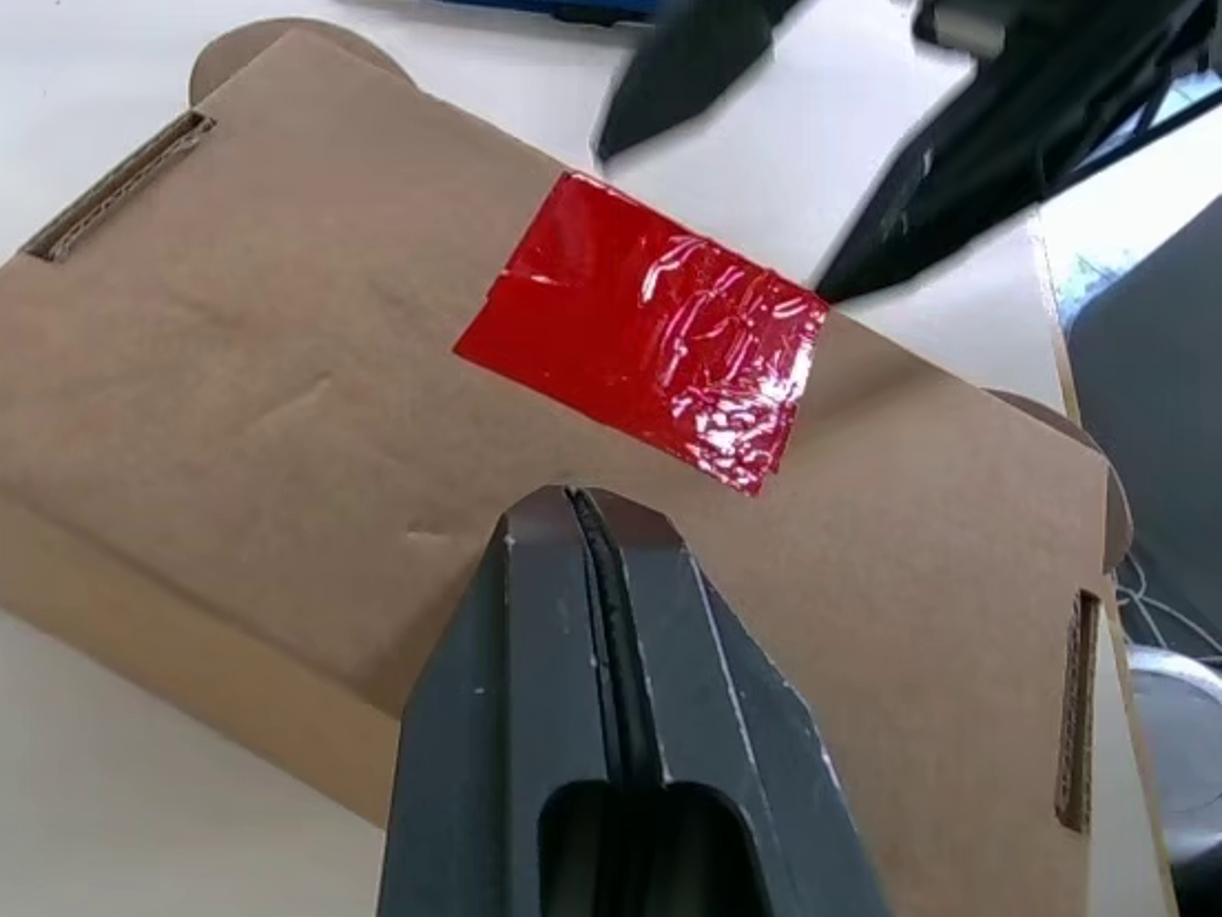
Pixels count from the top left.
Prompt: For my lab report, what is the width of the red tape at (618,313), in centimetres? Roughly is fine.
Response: Looks like 5 cm.

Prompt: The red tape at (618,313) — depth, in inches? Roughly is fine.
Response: Estimated at 5 in.

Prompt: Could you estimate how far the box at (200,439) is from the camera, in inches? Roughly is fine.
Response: Approximately 4 in.

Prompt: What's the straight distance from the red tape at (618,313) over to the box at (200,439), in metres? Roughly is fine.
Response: About 0.06 m, straight-line.

